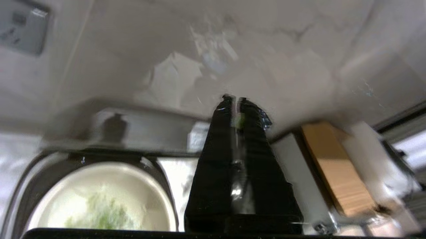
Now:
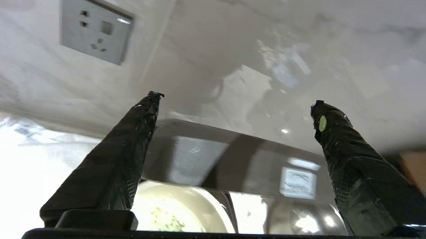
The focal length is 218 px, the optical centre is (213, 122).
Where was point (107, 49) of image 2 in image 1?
[21, 40]
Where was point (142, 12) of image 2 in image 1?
[59, 6]
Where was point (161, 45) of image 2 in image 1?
[85, 38]
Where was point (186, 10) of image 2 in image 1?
[107, 5]
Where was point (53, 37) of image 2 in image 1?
out of view
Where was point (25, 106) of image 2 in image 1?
out of view
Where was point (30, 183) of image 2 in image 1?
out of view
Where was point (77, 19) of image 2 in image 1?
out of view
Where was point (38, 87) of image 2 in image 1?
out of view
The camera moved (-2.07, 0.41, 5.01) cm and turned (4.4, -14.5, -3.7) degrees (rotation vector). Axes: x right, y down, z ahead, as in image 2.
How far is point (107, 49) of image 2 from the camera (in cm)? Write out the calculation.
Same point in image 1: (21, 40)
Lens distortion: small
Corrected for the turn = (21, 40) rotated by (-4.4, 14.5, 3.7) degrees = (110, 61)
Shift in y = 61 - 49 = 12 px
Pixels from centre = 61 - 122 = -61 px
Depth = (focal length * move down - pixels from centre * move ahead) / shift = (218 * 0.41 - (-61) * 5.01) / 12 = (89.38 - (-305.61)) / 12 = 394.99 / 12 = 32.9 cm
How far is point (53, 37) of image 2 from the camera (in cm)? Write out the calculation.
Same point in image 1: out of view, so can't triangulate
Depth by eye ~ 29.2 cm
